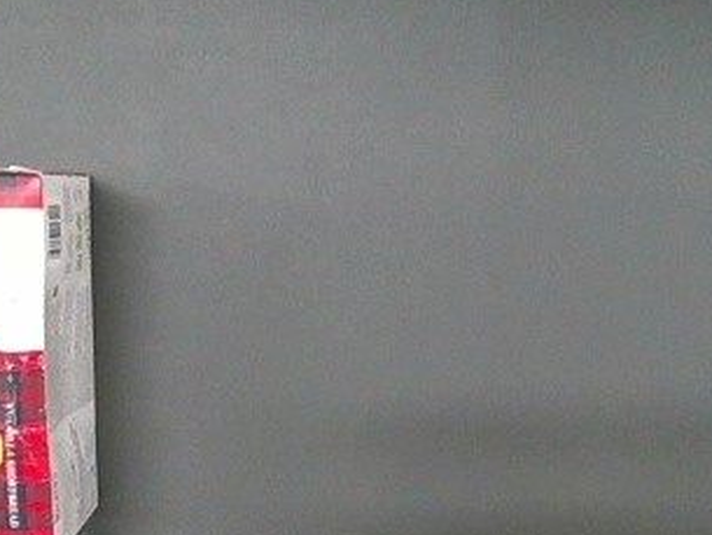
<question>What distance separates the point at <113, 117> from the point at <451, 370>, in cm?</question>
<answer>Best guess: 24.7 cm.</answer>
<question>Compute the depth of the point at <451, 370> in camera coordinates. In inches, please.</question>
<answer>It's 21.6 in away.</answer>
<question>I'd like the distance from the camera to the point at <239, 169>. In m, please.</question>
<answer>Around 0.532 m.</answer>
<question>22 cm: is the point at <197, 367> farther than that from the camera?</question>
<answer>yes</answer>
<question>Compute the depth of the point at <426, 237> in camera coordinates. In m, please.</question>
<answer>Approximately 0.542 m.</answer>
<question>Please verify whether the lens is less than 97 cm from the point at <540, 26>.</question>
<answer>yes</answer>
